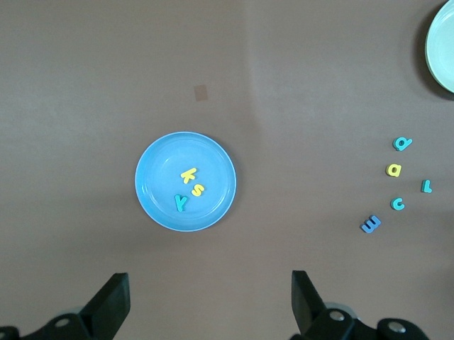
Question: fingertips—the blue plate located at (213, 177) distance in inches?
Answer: approx. 15.6 inches

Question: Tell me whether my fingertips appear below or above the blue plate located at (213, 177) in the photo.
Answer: below

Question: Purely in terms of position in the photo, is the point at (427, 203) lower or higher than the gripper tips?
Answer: higher

